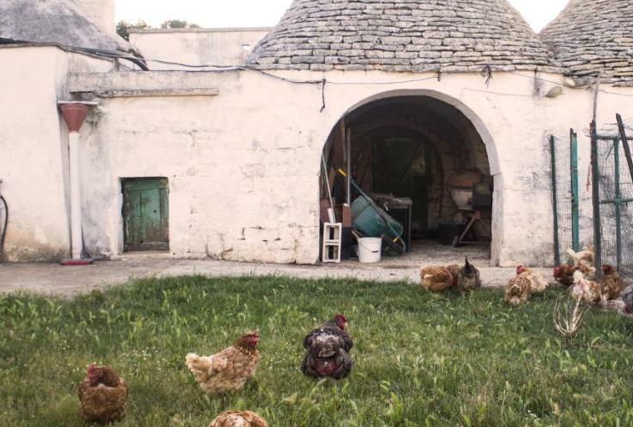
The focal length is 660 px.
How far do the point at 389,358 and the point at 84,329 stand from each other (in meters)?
2.69

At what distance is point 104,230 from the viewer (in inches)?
432

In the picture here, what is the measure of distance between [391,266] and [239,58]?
10689mm

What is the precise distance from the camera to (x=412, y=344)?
5230 mm

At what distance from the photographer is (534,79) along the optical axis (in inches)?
395

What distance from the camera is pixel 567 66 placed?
1048 cm

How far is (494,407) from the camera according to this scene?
3.76 m

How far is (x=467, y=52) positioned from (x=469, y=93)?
68 centimetres

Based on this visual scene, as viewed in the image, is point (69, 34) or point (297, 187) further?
point (69, 34)

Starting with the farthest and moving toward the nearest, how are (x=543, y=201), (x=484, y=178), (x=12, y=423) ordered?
(x=484, y=178) → (x=543, y=201) → (x=12, y=423)

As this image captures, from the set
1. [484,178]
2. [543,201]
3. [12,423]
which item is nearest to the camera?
[12,423]

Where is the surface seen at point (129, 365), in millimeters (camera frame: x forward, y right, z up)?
(4747, -1244, -1017)

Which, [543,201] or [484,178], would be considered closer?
[543,201]

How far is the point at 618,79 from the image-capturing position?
9928 mm

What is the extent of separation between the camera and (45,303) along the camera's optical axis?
6.97 metres

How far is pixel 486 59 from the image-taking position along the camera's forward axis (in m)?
10.0

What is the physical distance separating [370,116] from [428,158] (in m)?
1.68

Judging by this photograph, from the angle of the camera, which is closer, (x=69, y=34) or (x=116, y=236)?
(x=116, y=236)

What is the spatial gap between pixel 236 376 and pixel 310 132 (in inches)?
261

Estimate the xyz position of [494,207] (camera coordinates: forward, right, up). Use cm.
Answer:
(1060, 293, 9)

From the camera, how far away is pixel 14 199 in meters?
10.9

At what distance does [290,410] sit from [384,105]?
10845 millimetres

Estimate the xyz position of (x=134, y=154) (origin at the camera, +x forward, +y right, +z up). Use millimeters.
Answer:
(10827, -2844, 959)
